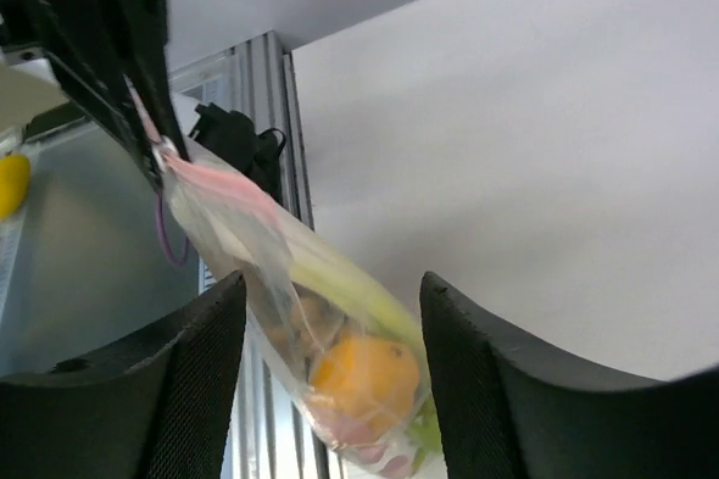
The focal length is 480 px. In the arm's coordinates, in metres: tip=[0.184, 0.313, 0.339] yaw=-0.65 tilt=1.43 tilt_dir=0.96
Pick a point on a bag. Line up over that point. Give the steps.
Bag: pixel (373, 365)
Where the gripper would land: (460, 434)
Offset right in the image ≈ -0.033 m
Offset up in the image ≈ 0.022 m
Image right, in the arm's axes = (cos(yaw), sin(yaw)) = (cos(-0.65), sin(-0.65)) = (0.796, -0.605)
Image up, in the arm's axes = (-sin(yaw), cos(yaw)) = (0.605, 0.796)
Move = offset right × image right + offset up × image up = -0.033 × (0.796, -0.605) + 0.022 × (0.605, 0.796) = (-0.013, 0.037) m
New position = tip + move = (0.184, 0.313) + (-0.013, 0.037) = (0.171, 0.350) m
Length of the move = √((-0.013)² + 0.037²) = 0.039 m
Lined up already (within 0.02 m)? 0.039 ≥ 0.02, so no
